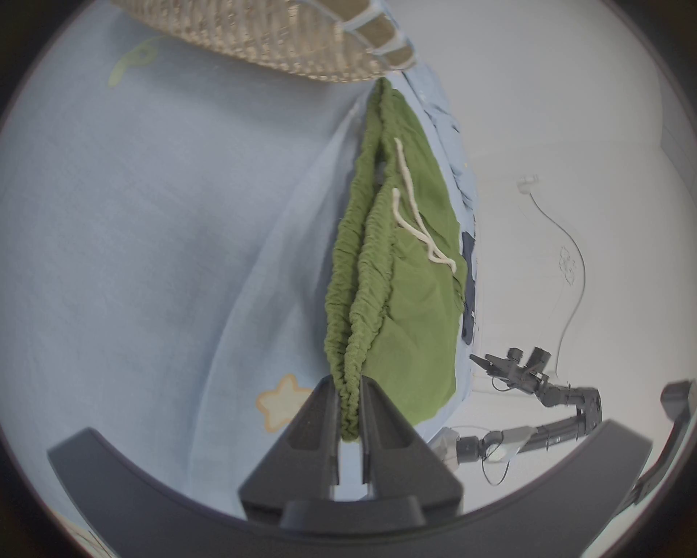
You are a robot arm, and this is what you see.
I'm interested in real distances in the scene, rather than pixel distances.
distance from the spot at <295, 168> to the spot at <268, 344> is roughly 10.8cm
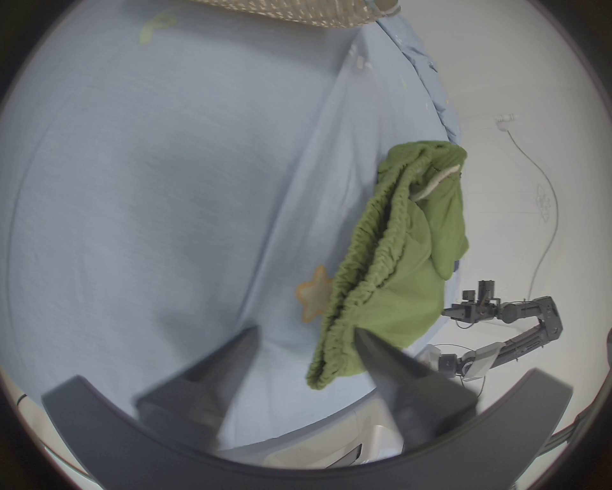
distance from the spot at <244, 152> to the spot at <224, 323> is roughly 8.7cm
